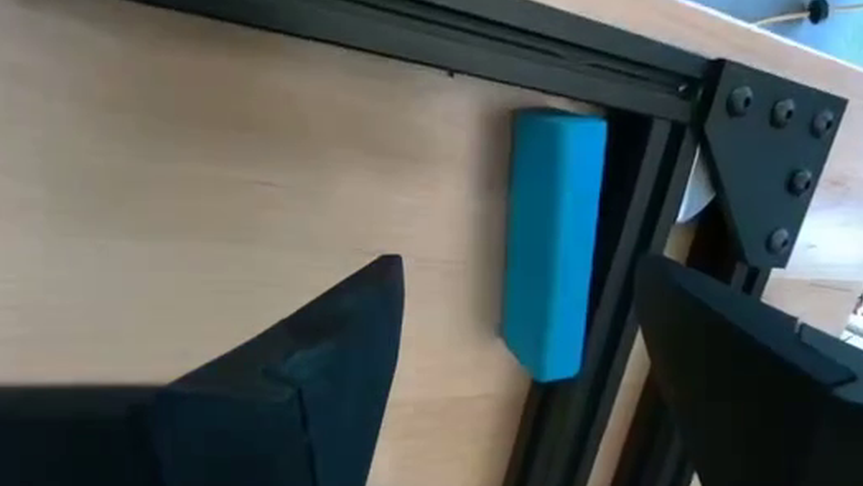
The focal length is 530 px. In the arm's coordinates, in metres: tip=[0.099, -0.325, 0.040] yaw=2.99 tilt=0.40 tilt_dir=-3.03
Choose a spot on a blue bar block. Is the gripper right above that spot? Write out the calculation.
Blue bar block: pixel (554, 238)
Going straight down, the gripper lands at: (437, 215)
Offset right in the image ~ 0.026 m
Offset up in the image ~ -0.003 m
Image right, in the arm's axes = (cos(yaw), sin(yaw)) = (cos(2.99), sin(2.99)) = (-0.989, 0.151)
Image up, in the arm's axes = (-sin(yaw), cos(yaw)) = (-0.151, -0.989)
Move = offset right * image right + offset up * image up = 0.026 * (-0.989, 0.151) + (-0.003) * (-0.151, -0.989) = (-0.025, 0.007) m
New position = tip + move = (0.099, -0.325) + (-0.025, 0.007) = (0.074, -0.318) m
Length of the move = sqrt((-0.025)**2 + 0.007**2) = 0.026 m
Lined up (within 0.02 m)? 0.026 >= 0.02, so no
